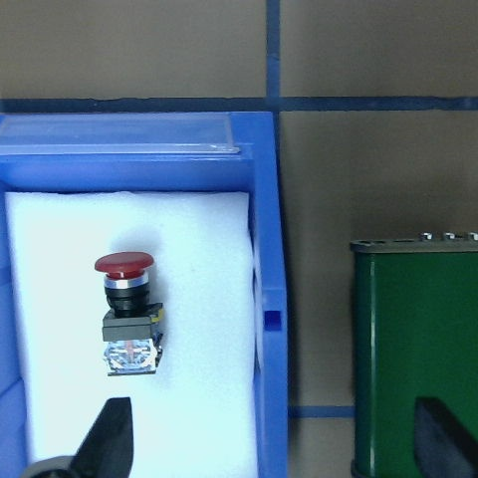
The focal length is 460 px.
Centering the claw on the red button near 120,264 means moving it 8.9cm left and 2.8cm up.
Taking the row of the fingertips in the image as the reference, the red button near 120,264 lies above it.
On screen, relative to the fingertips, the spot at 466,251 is higher.
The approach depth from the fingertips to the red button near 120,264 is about 13.2cm.
